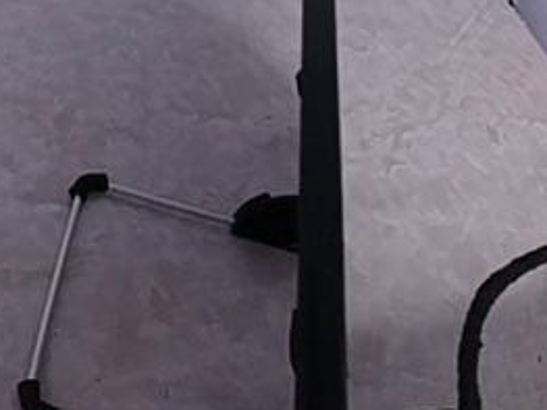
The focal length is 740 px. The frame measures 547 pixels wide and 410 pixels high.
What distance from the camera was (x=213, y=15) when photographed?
580 mm

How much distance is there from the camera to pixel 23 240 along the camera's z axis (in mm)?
393

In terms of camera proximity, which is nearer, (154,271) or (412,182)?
(154,271)

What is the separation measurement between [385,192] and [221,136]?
130mm

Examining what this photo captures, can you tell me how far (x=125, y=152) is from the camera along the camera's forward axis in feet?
1.509

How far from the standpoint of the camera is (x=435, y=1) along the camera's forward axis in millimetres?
752

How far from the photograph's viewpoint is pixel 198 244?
1.457ft

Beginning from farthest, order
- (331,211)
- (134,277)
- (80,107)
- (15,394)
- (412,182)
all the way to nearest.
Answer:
(412,182), (80,107), (134,277), (15,394), (331,211)

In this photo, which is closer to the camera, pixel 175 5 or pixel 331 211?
pixel 331 211

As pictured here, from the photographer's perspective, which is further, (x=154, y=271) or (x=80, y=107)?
(x=80, y=107)

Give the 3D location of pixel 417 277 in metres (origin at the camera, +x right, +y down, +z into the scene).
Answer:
(0.099, 0.051, 0.503)

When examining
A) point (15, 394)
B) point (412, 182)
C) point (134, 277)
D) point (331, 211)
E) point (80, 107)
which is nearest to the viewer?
point (331, 211)

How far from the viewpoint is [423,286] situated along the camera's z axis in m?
0.501

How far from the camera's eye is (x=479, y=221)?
566 millimetres

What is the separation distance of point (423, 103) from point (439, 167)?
0.071 meters

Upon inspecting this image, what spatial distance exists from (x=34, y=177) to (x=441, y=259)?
0.288 meters

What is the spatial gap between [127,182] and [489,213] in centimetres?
29.4

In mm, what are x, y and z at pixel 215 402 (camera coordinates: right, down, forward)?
(-32, 106, 386)

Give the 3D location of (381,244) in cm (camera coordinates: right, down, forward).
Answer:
(7.5, 2.8, 50.7)

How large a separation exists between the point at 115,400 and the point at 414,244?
9.91 inches

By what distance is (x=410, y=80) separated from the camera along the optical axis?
64.2cm

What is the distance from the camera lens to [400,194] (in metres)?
0.546

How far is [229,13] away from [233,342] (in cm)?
29.2
